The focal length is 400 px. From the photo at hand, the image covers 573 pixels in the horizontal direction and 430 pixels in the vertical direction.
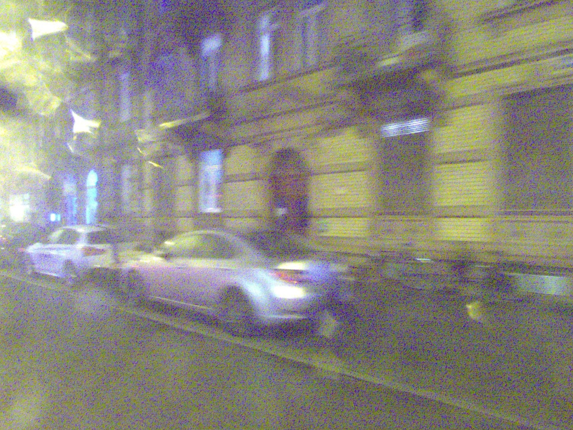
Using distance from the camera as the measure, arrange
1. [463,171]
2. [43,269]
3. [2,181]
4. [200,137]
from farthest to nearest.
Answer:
1. [2,181]
2. [200,137]
3. [43,269]
4. [463,171]

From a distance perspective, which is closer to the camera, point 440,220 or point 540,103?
point 540,103

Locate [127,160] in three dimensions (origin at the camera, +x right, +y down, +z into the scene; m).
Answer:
(-6.43, -2.16, 15.89)

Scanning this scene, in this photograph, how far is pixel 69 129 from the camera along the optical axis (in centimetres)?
1975

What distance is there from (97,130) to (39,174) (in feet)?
23.7

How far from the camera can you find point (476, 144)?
7.98m

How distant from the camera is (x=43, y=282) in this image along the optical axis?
9642mm

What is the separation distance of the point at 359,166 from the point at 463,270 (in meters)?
3.15

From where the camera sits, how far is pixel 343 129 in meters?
9.81

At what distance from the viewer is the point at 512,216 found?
763cm

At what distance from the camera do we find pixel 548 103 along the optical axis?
7.40 metres

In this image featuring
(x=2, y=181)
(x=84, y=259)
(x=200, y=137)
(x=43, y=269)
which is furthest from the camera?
(x=2, y=181)

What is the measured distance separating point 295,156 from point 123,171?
921cm

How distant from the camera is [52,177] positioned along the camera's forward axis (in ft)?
68.2

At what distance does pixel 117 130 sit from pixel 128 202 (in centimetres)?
302

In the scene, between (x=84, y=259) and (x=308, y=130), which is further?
(x=308, y=130)

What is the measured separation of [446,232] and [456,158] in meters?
1.47

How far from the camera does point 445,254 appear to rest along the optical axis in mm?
8196

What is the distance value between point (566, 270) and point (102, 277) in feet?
29.6

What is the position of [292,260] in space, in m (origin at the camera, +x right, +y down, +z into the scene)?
(0.07, 0.57, 5.15)

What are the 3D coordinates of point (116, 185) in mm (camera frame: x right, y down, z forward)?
(-7323, -1245, 16836)

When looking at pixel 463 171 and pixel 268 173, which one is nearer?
pixel 463 171

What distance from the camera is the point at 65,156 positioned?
18155mm
